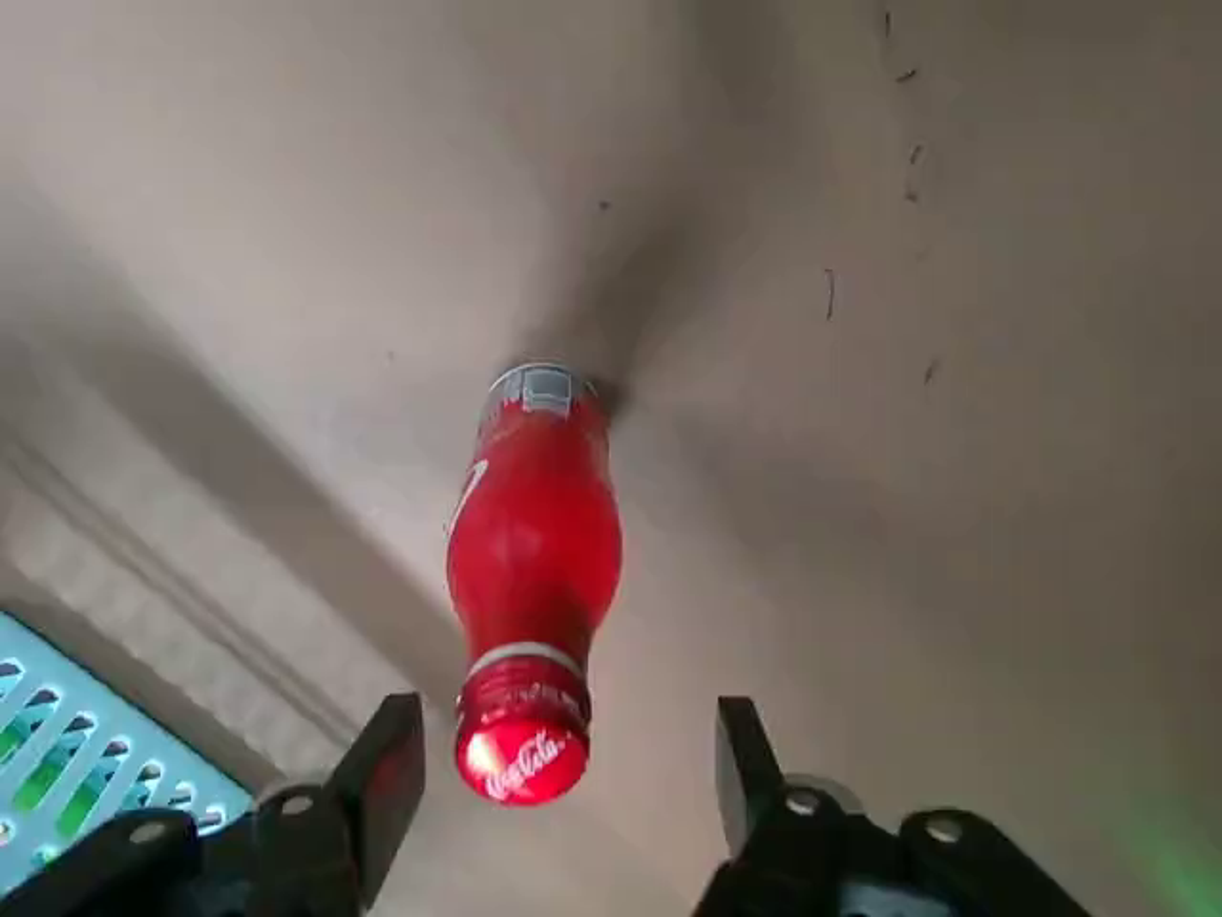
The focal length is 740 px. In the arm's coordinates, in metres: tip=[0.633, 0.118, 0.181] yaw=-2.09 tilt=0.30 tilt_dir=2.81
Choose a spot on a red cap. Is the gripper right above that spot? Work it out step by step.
Red cap: pixel (522, 757)
Where the gripper would land: (573, 720)
Error right in the image ≈ -0.011 m
Error up in the image ≈ -0.001 m
Image right, in the arm's axes = (cos(yaw), sin(yaw)) = (cos(-2.09), sin(-2.09)) = (-0.496, -0.868)
Image up, in the arm's axes = (-sin(yaw), cos(yaw)) = (0.868, -0.496)
Move = error right × image right + error up × image up = -0.011 × (-0.496, -0.868) + (-0.001) × (0.868, -0.496) = (0.005, 0.010) m
New position = tip + move = (0.633, 0.118) + (0.005, 0.010) = (0.638, 0.128) m
Distance to move = √(0.005² + 0.010²) = 0.011 m
Lined up (within 0.02 m)? 0.011 < 0.02, so yes
